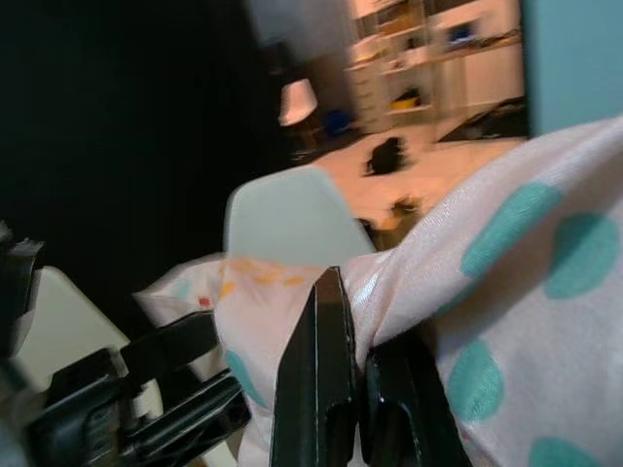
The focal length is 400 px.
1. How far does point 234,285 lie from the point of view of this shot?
14.1 cm.
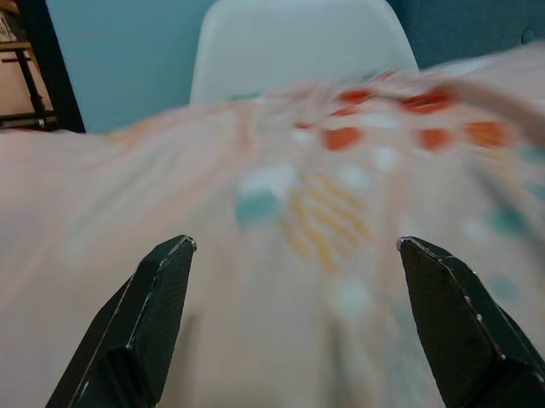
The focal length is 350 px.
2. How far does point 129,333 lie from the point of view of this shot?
6.9 cm.
